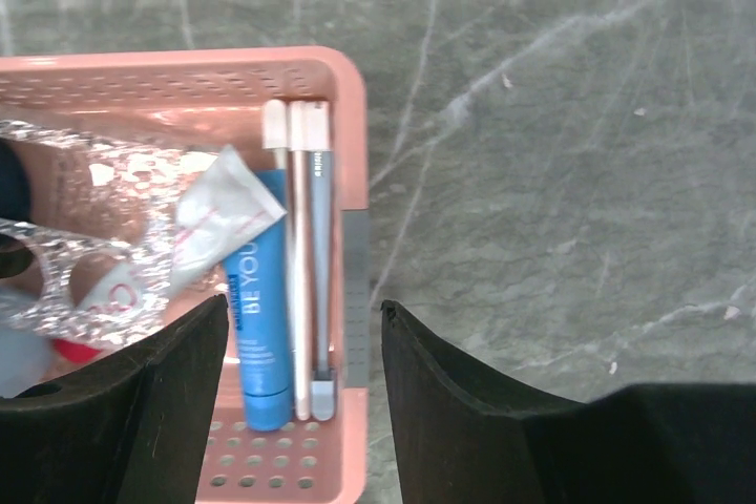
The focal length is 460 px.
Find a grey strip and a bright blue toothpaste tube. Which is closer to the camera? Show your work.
Grey strip: pixel (355, 217), depth ≈ 19.0 cm
Bright blue toothpaste tube: pixel (256, 263), depth ≈ 25.5 cm
Comparison: 19.0 < 25.5
Answer: grey strip
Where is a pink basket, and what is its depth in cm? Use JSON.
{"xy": [197, 89], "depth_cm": 22.9}
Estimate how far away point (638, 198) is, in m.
0.264
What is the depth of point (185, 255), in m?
0.252
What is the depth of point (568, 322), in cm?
27.8
